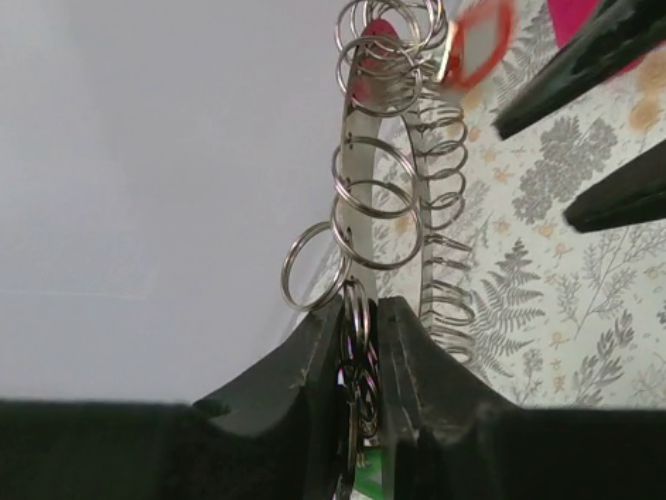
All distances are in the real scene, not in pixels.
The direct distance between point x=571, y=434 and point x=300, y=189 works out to 80 centimeters.
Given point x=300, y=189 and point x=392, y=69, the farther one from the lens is point x=300, y=189.
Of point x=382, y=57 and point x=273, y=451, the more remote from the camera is point x=382, y=57.
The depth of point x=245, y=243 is 83 centimeters.
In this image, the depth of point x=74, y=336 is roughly 80 centimeters.
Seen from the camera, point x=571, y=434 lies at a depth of 3 centimeters.
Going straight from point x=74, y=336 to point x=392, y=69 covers 78 centimeters.
